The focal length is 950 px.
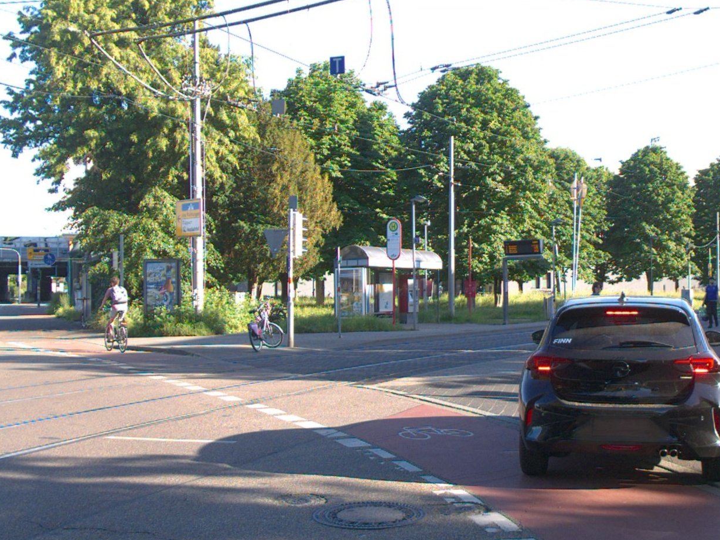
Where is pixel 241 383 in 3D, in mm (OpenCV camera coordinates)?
(-1967, 1802, 15859)

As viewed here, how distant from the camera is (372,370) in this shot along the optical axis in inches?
708

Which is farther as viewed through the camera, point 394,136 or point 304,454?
point 394,136

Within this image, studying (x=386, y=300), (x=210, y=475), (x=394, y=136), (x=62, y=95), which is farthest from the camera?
(x=394, y=136)

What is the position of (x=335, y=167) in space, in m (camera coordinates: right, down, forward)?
(-1.28, -5.26, 51.11)

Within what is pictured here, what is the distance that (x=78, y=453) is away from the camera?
924cm

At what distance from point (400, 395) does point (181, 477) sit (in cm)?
589

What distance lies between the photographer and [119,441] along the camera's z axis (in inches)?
393

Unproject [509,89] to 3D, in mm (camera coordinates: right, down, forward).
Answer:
(8278, -9542, 52148)

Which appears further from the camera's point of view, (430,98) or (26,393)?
(430,98)

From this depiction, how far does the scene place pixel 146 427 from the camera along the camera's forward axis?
1094cm

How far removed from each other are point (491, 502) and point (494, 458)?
1719mm

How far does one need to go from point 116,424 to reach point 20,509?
4.22 meters

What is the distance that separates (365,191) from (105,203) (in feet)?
57.4

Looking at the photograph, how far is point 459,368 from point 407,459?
30.2 feet

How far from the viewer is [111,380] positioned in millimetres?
16715

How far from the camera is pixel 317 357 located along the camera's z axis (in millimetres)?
21586

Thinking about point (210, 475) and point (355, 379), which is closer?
point (210, 475)

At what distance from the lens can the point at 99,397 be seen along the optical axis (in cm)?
1398

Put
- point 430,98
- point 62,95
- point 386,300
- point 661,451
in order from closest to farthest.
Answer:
point 661,451 → point 62,95 → point 386,300 → point 430,98

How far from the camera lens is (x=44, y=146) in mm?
36492

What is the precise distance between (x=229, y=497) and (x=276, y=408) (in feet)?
16.7

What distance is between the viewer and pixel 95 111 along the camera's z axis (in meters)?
37.0
